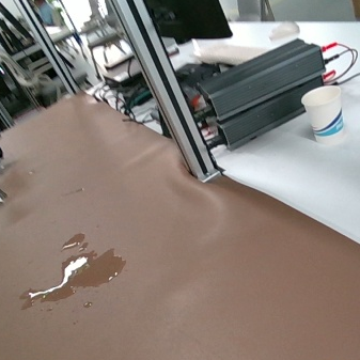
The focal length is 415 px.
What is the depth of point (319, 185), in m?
0.663
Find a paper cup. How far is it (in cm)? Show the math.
Location: (324, 114)
Opposite edges: (320, 87), (327, 145)
Apparent size = √((327 − 320)² + (145 − 87)²) = 58 px
Real size ≈ 10.3 cm
Distance from the camera = focal length × real size / apparent size = 415 × 10.3 / 58 = 73.7 cm
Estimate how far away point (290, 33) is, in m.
1.346
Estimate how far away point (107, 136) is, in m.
1.167
